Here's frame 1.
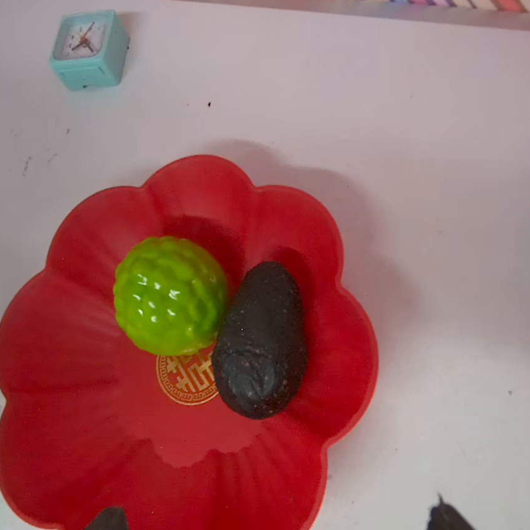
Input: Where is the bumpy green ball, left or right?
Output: left
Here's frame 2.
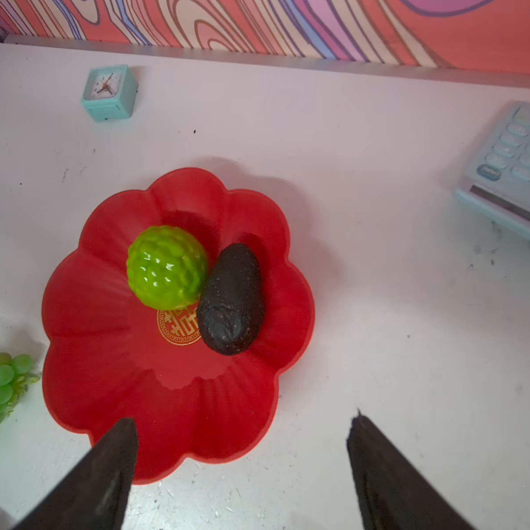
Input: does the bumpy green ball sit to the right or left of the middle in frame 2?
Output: left
